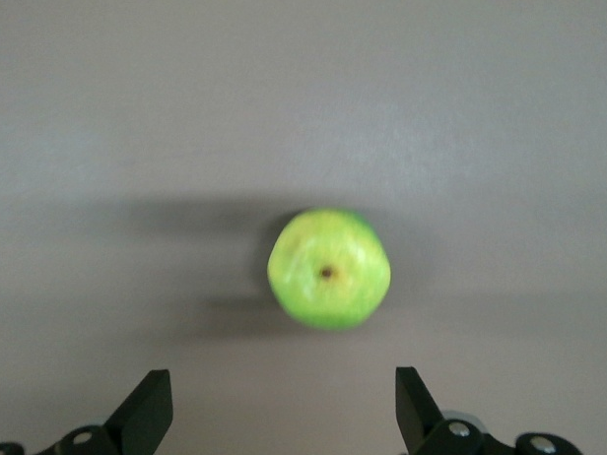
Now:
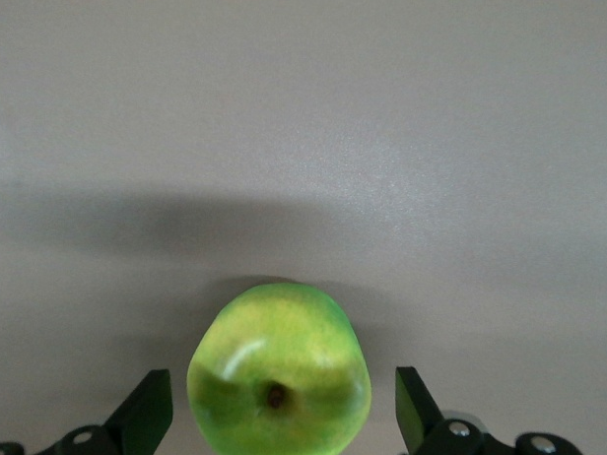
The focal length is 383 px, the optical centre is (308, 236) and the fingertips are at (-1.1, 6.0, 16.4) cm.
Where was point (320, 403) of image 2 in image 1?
[356, 273]
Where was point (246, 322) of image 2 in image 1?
[304, 225]
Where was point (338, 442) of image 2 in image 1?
[370, 300]
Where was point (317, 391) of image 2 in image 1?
[353, 266]
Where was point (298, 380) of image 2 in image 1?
[340, 259]
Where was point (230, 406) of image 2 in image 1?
[299, 277]
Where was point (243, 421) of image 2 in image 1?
[309, 286]
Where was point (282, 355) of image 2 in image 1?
[328, 244]
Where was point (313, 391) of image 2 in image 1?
[350, 266]
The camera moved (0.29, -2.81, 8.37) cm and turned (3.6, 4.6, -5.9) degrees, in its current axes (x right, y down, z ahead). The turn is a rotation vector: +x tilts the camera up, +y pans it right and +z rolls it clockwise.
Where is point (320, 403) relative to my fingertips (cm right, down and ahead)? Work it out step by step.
Same point in image 1: (356, 273)
Lens distortion: small
Corrected for the turn = (356, 273) rotated by (-3.6, -4.6, 5.9) degrees = (320, 300)
Shift in y = 300 - 403 = -103 px
Pixels from centre = 300 - 236 = 64 px
Depth = (focal length * move down - pixels from centre * move ahead) / shift = (383 * (-2.81) - 64 * 8.37) / (-103) = (-1076.23 - 535.68) / (-103) = -1611.91 / (-103) = 15.6 cm
Right of the camera = (x - centre x) * depth / focal length = (320 - 308) * 15.6 / 383 = 0.5 cm
Down from the camera = (y - centre y) * depth / focal length = (403 - 236) * 15.6 / 383 = 6.8 cm
Offset = (right, down, depth) - fingertips = (0.5, 6.8, 15.6) - (-1.1, 6.0, 16.4) = (1.6, 0.8, -0.8) cm
Between the fingers? yes
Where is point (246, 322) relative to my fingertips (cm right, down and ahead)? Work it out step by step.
Same point in image 1: (304, 225)
Lens distortion: small
Corrected for the turn = (304, 225) rotated by (-3.6, -4.6, 5.9) degrees = (273, 247)
Shift in y = 247 - 322 = -75 px
Pixels from centre = 247 - 236 = 11 px
Depth = (focal length * move down - pixels from centre * move ahead) / shift = (383 * (-2.81) - 11 * 8.37) / (-75) = (-1076.23 - 92.07) / (-75) = -1168.3 / (-75) = 15.6 cm
Right of the camera = (x - centre x) * depth / focal length = (246 - 308) * 15.6 / 383 = -2.5 cm
Down from the camera = (y - centre y) * depth / focal length = (322 - 236) * 15.6 / 383 = 3.5 cm
Offset = (right, down, depth) - fingertips = (-2.5, 3.5, 15.6) - (-1.1, 6.0, 16.4) = (-1.4, -2.5, -0.8) cm
Between the fingers? no
